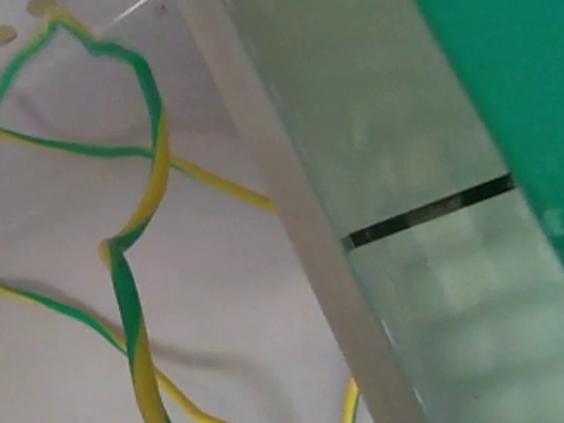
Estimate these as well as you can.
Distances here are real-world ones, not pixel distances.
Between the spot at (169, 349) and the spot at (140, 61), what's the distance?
3.2in
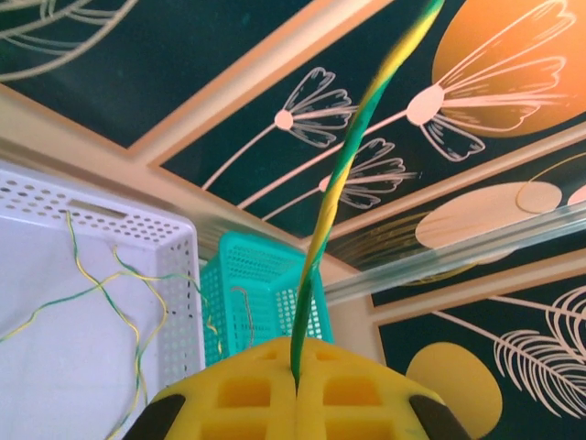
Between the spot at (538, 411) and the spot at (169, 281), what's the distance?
25.5in
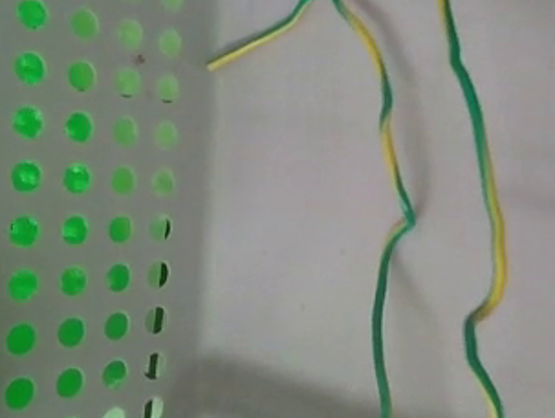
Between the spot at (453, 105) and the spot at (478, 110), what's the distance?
0.3in
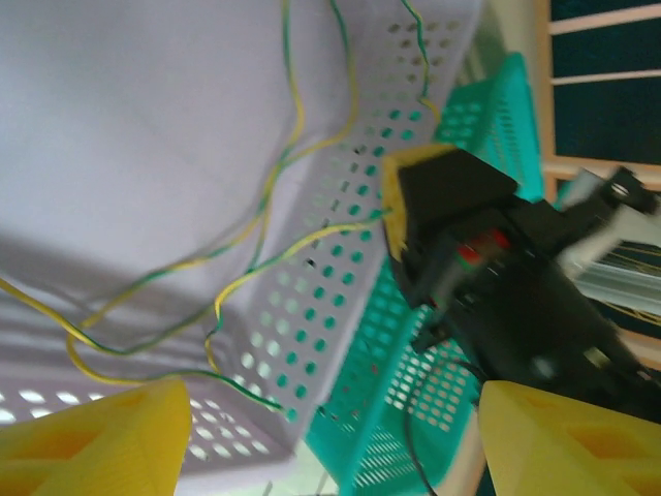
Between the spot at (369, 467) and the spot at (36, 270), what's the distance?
10.9in
